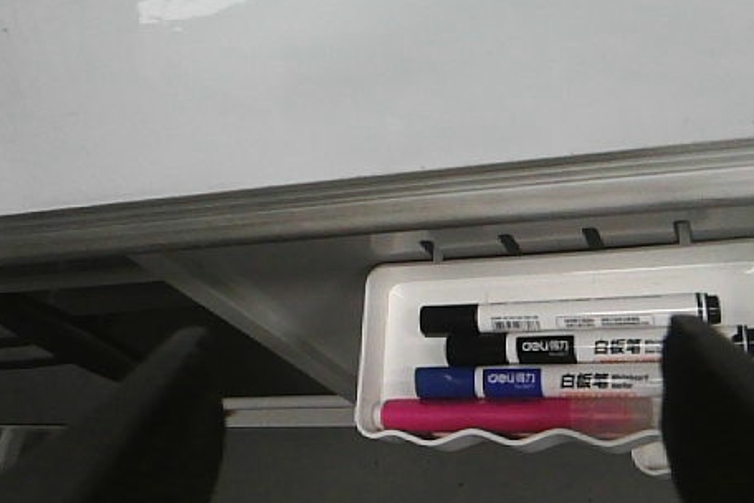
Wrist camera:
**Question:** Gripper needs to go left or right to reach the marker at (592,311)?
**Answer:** right

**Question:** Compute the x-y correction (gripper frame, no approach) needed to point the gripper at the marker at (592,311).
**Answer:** right: 3.0 in / down: 5.2 in

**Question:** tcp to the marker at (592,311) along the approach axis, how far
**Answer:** ~9.3 in

